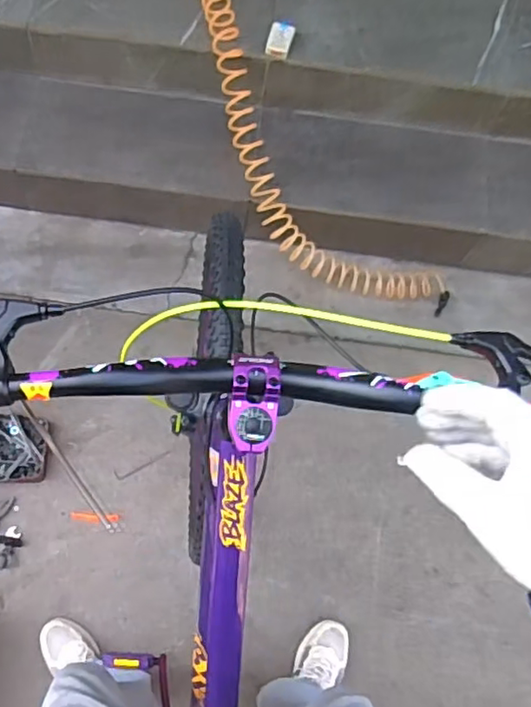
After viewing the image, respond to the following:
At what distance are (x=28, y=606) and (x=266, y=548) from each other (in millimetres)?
546

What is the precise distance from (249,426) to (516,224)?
1.399 m

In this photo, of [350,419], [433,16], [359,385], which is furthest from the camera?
[433,16]

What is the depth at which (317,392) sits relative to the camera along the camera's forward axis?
1.711 ft

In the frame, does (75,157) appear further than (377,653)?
Yes

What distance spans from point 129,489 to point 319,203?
0.883 m

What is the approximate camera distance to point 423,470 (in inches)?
16.66

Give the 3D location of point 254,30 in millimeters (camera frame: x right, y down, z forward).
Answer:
(-33, -761, 1533)

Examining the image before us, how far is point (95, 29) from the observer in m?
1.507

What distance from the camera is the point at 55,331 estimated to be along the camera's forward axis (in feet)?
4.809

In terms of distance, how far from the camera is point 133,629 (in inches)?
49.90

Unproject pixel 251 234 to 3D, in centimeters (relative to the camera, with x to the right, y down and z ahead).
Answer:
(-4.1, -29.3, 156.7)

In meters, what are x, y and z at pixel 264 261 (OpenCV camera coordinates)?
(-0.008, -0.233, 1.613)

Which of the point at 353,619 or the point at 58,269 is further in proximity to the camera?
the point at 58,269

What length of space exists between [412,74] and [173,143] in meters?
0.591

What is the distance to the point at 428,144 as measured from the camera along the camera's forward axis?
1.628 metres

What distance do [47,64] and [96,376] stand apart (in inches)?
52.14

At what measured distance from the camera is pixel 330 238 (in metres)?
1.685

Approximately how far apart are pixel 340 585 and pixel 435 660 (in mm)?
249

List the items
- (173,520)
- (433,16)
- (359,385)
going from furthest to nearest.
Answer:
(433,16)
(173,520)
(359,385)

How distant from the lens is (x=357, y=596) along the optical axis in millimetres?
1387

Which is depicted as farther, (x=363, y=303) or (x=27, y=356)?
(x=363, y=303)

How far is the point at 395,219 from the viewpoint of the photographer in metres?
1.644
